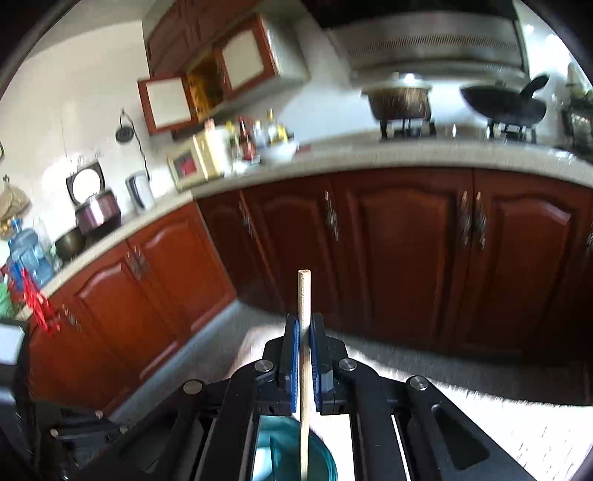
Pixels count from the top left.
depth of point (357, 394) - 6.6 centimetres
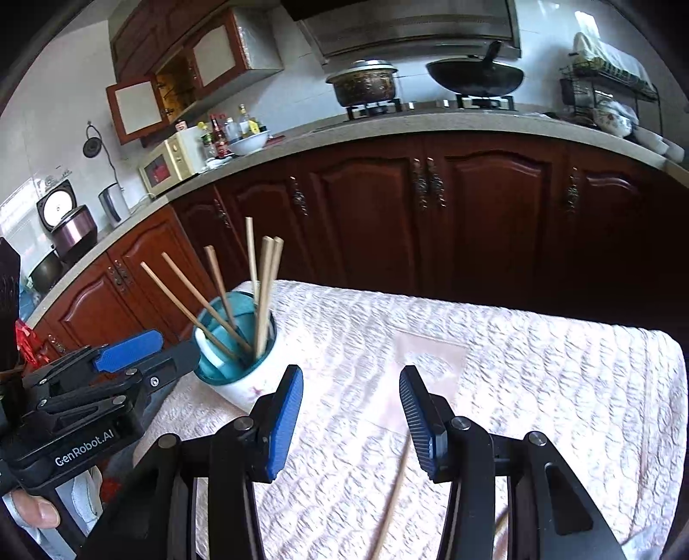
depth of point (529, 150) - 46.9 centimetres
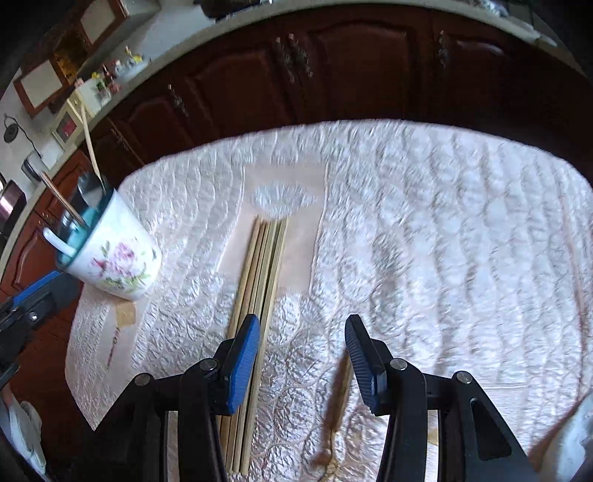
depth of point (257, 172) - 24.7 centimetres
